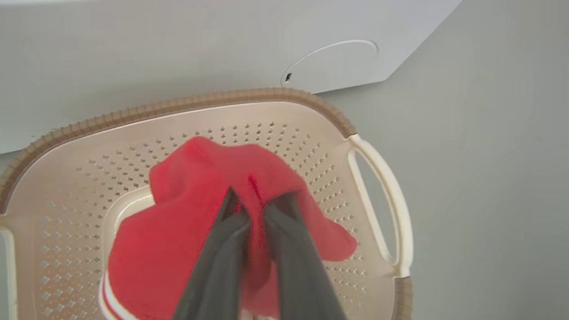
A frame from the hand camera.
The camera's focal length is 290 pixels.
Looking at this photo, is the spot at pixel 0,102 or the spot at pixel 549,22 farther from where the picture was taken?
The spot at pixel 549,22.
Checking: how far is the spot at pixel 166,113 from my camera right now?
25.7 centimeters.
How far into the scene is the spot at pixel 457,194, counting from the camera?
42.8 centimeters.
Is the spot at pixel 32,3 nearer to the camera than the spot at pixel 550,42, or the other way round?
The spot at pixel 32,3.
What distance is there between the spot at pixel 166,113 and the spot at pixel 549,22?
69.7 centimeters.
If I'm looking through this camera, how far away is the spot at pixel 329,37?
28.1 centimeters.
